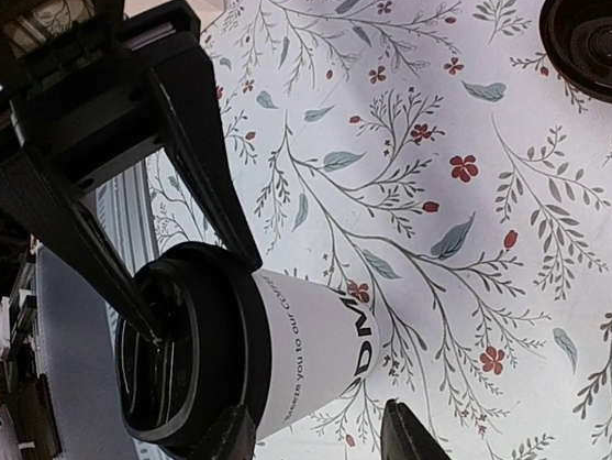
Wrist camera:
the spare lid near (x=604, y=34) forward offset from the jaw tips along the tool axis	11 cm
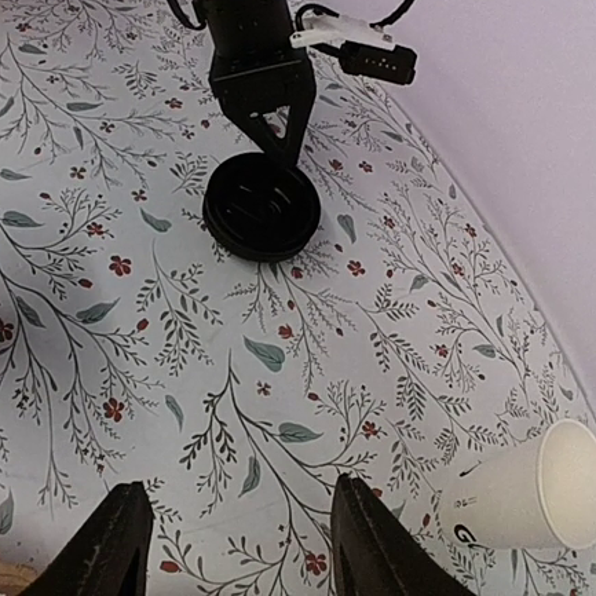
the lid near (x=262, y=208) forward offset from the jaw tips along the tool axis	29 cm
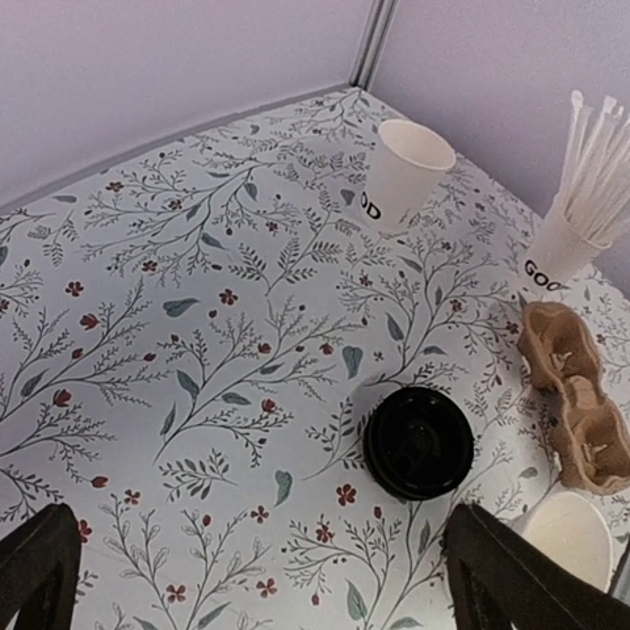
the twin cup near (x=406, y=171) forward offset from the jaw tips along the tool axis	37 cm
